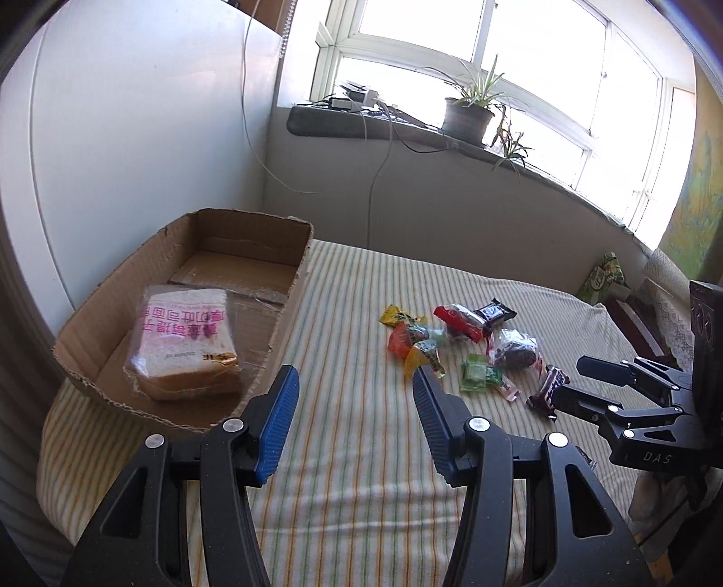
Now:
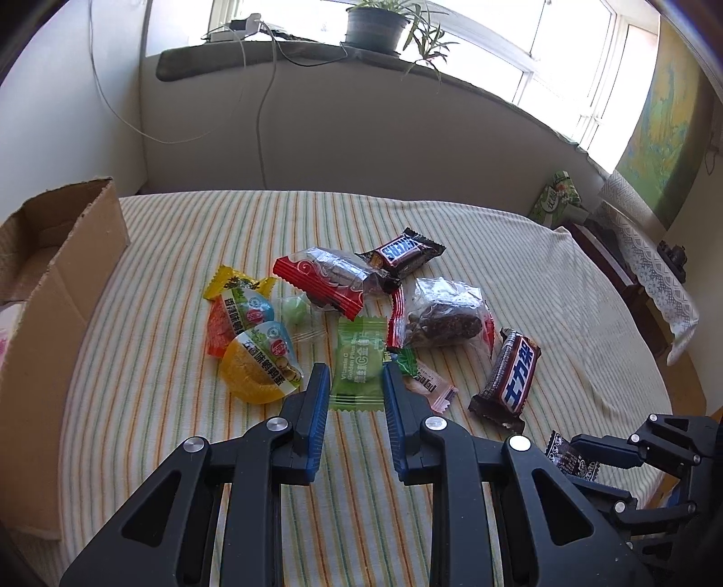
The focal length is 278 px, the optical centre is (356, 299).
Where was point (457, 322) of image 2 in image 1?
[522, 354]
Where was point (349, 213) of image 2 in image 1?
[457, 283]
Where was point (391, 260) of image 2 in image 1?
[487, 317]
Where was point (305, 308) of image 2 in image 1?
[445, 336]
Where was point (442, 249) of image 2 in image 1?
[514, 314]
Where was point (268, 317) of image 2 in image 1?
[427, 337]
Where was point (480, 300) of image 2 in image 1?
[536, 345]
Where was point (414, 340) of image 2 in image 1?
[498, 362]
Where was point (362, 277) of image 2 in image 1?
[482, 322]
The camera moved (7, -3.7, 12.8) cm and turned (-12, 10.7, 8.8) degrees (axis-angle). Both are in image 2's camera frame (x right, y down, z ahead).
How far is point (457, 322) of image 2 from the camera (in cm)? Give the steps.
Match in image 1: (522, 354)
Lens distortion: too large to triangulate
Depth by eye ~ 16.4 cm
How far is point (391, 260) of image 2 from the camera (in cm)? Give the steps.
Match in image 1: (487, 317)
Lens distortion: too large to triangulate
Depth by eye ~ 20.0 cm
